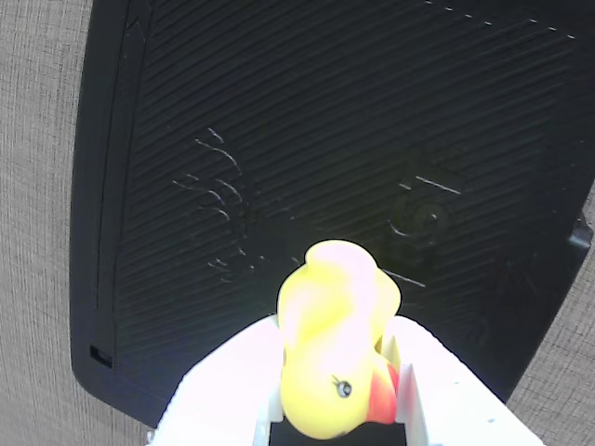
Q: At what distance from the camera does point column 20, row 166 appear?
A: 5.7 in
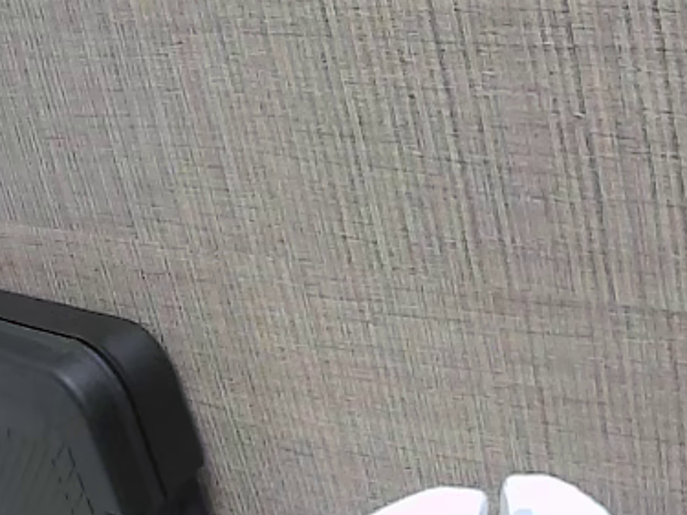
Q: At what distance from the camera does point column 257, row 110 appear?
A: 5.6 in
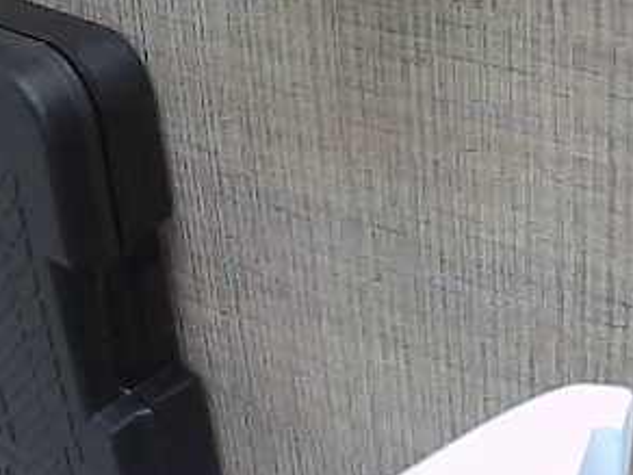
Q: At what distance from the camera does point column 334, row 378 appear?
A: 6.9 in
